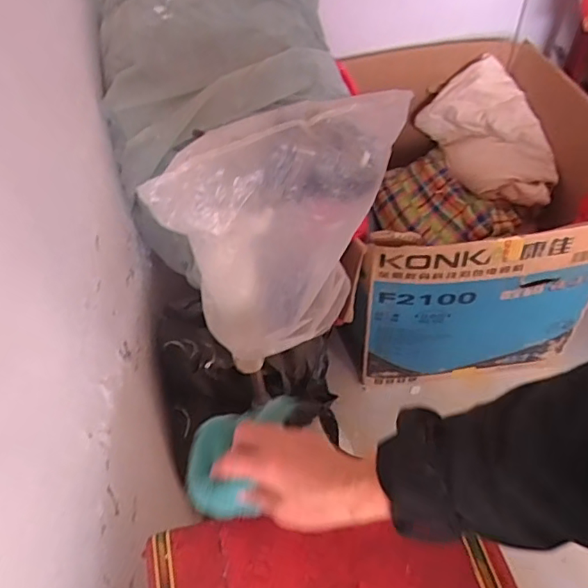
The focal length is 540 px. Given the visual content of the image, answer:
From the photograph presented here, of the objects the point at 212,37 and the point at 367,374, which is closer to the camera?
the point at 212,37

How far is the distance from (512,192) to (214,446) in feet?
3.58

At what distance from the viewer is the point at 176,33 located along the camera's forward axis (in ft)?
2.94

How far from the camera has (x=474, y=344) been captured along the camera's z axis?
4.179 ft

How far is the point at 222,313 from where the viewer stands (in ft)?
2.19

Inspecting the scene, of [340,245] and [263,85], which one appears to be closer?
[340,245]

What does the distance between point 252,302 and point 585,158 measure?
983 millimetres

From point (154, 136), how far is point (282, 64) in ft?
0.81

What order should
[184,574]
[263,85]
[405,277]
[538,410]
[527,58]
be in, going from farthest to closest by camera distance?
[527,58] > [405,277] > [263,85] > [184,574] > [538,410]

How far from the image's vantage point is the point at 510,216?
1.39 metres

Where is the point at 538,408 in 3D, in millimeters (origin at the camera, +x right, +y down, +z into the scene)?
(168, 78, 380)

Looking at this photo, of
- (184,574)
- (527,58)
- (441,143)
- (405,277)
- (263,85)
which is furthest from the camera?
(441,143)

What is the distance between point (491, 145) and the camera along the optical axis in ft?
4.71

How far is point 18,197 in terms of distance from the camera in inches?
27.21

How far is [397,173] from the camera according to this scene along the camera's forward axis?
1583 millimetres

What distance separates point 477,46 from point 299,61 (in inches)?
27.72

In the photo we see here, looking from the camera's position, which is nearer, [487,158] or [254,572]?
[254,572]

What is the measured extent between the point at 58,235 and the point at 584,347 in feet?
4.40

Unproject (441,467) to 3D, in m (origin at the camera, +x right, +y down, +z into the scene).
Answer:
(0.109, 0.129, 0.411)

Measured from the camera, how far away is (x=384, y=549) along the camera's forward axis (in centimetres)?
53.1

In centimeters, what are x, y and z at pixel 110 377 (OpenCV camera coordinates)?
(-26.6, 12.0, 77.1)

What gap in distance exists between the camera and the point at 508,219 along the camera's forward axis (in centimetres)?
139.1

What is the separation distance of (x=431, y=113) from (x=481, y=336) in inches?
25.15
